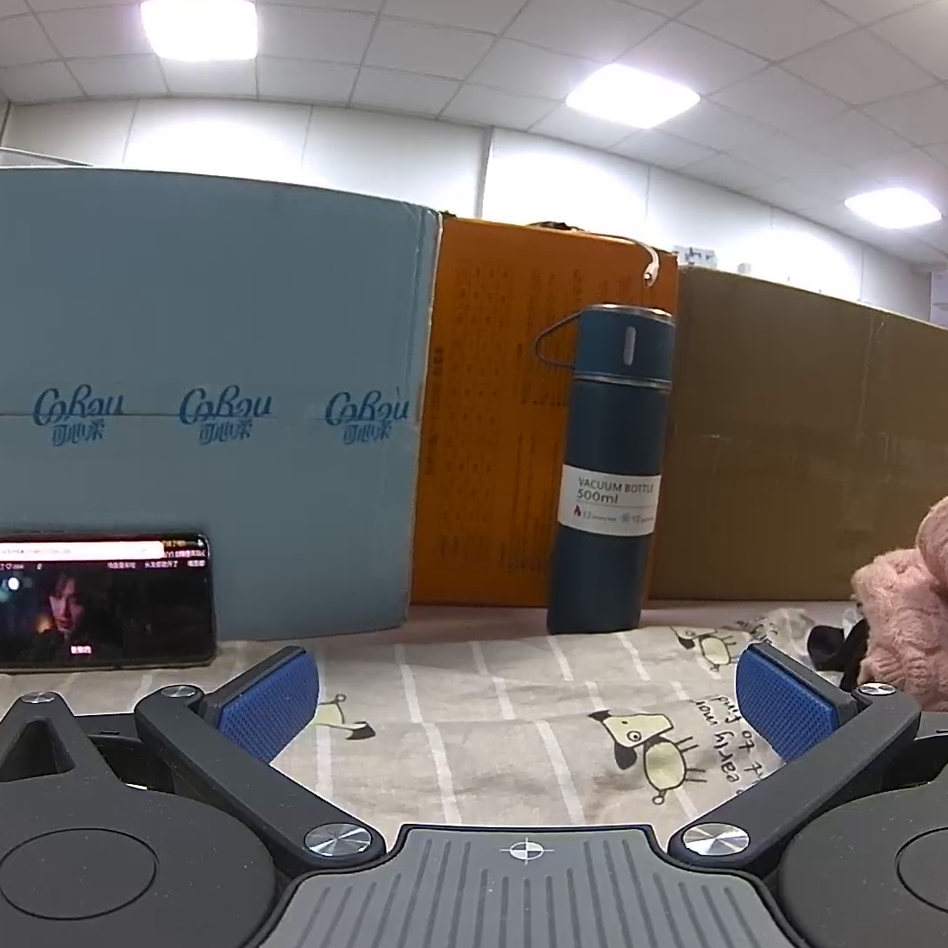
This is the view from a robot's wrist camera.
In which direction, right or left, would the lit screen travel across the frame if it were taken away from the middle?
left
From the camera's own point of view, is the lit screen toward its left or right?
left
